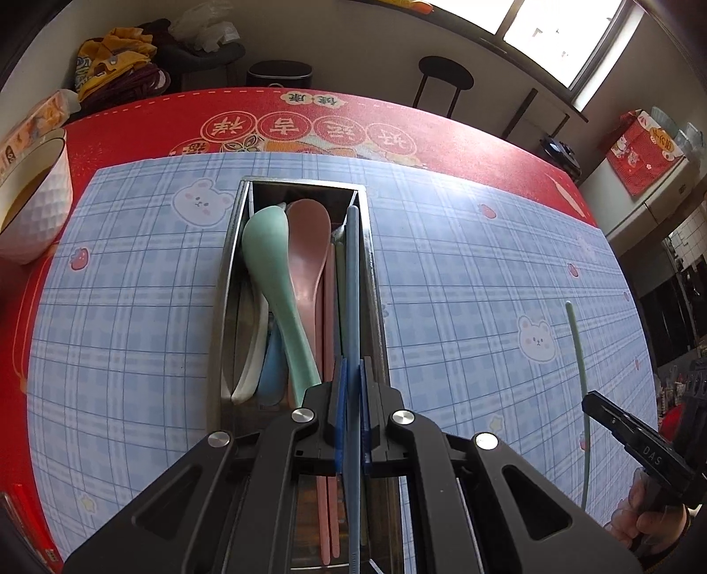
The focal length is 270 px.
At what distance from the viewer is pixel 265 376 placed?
14.7 cm

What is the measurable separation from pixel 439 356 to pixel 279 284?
0.13 metres

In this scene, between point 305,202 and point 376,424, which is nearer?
point 376,424

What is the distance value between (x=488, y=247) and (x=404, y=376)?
0.592 ft

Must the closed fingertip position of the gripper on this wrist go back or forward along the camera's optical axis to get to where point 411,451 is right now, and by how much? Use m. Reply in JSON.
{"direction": "back", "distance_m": 0.067}

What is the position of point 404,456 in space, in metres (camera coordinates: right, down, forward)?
(0.015, 0.045, 0.065)

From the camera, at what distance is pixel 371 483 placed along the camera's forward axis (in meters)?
0.13

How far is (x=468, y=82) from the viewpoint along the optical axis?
797 mm

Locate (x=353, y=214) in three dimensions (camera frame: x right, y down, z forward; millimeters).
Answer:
(1, -49, 164)

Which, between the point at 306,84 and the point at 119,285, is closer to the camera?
the point at 119,285

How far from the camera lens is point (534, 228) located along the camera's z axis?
0.33 metres

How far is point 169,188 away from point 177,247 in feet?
0.26

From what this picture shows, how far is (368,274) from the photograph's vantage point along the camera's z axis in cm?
16.8

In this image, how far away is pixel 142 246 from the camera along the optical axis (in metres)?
0.18

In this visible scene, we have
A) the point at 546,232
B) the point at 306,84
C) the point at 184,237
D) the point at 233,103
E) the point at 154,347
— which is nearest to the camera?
the point at 154,347

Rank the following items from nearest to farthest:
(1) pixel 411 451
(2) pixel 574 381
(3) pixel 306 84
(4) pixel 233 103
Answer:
1. (1) pixel 411 451
2. (2) pixel 574 381
3. (4) pixel 233 103
4. (3) pixel 306 84

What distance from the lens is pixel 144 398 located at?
13.2cm

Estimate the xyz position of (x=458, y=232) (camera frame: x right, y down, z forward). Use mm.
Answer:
(114, -65, 268)

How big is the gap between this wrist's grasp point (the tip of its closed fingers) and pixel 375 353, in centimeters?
2.0

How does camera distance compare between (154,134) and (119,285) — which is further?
(154,134)

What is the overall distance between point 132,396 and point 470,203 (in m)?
0.39

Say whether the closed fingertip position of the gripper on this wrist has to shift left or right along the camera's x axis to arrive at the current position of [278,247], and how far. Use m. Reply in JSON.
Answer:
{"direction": "left", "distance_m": 0.043}

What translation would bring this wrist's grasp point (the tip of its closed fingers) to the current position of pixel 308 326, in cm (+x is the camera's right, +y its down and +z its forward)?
(-2.5, -1.5, 3.1)

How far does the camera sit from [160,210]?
0.20m

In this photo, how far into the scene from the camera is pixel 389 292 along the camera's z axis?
0.21 metres

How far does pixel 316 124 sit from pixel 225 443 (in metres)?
0.36

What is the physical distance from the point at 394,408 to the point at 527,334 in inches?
8.69
